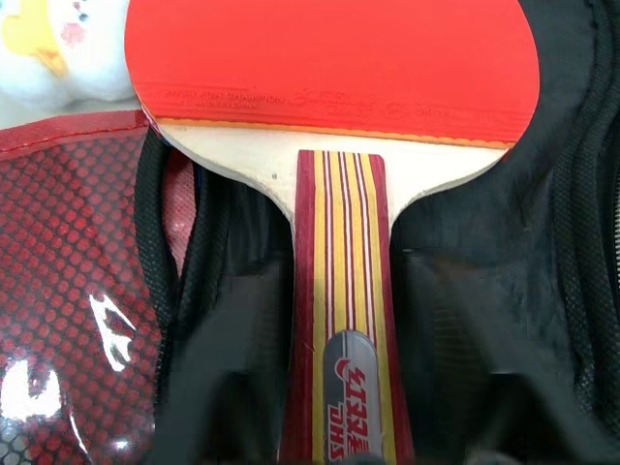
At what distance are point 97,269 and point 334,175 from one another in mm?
74

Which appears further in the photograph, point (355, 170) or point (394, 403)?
point (355, 170)

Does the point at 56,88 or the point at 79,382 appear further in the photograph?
the point at 56,88

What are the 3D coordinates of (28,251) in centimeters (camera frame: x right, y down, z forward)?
(-8.2, 0.5, 11.3)

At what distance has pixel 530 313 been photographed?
116 mm

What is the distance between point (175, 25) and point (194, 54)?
0.011 m

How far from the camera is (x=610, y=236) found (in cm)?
12.0

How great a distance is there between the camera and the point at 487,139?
0.382 feet

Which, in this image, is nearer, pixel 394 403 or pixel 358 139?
pixel 394 403

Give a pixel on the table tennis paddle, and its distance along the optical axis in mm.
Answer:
(329, 68), 117 mm

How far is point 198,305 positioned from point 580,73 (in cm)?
17.4

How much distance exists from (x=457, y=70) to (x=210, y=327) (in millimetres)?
111

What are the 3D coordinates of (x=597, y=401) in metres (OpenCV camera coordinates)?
(0.082, 0.047, 0.105)

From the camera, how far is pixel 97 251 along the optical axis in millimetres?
114

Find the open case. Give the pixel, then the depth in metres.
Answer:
[572,194], 0.128 metres

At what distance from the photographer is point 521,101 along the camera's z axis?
0.398 ft

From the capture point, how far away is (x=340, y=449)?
70mm

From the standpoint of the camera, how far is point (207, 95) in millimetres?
108

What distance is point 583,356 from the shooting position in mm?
110
